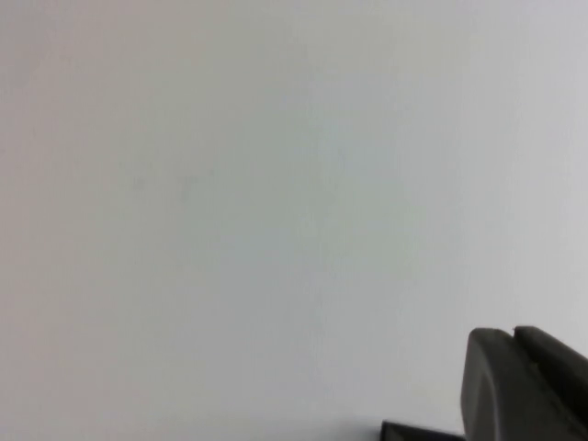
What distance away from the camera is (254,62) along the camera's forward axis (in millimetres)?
579

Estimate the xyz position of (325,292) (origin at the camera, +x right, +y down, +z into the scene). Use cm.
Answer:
(3.2, 7.1, 59.2)

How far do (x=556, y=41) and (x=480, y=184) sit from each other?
171mm

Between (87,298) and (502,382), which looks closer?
(502,382)

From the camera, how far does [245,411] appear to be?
586 millimetres

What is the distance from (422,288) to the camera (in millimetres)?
596

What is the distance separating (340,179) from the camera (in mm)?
587

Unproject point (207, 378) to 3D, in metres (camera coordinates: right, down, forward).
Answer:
(-0.092, 0.159, 0.584)

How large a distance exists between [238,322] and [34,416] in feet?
0.73

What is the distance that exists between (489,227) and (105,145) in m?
0.41

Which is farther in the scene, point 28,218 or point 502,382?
point 28,218

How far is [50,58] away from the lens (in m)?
0.57

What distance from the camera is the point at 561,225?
606 mm

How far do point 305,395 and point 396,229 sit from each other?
0.656 ft

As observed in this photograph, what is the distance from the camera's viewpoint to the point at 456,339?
601 mm

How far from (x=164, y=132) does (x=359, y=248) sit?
0.23 m

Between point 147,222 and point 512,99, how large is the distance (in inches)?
15.93

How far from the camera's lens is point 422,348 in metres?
0.60

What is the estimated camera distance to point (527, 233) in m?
0.60

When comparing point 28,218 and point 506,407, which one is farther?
point 28,218

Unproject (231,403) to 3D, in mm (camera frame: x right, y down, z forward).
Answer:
(-67, 185, 585)
